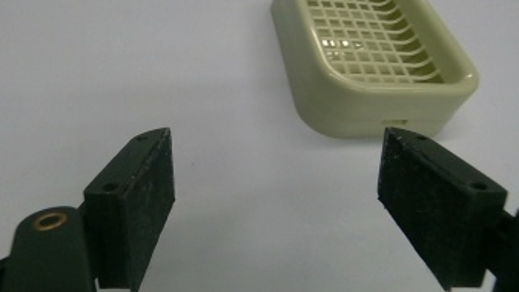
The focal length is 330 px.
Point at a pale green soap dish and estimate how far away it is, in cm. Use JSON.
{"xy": [381, 71], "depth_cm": 18.5}
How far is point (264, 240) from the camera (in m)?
0.13
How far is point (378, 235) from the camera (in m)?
0.14
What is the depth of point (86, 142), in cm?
14.9
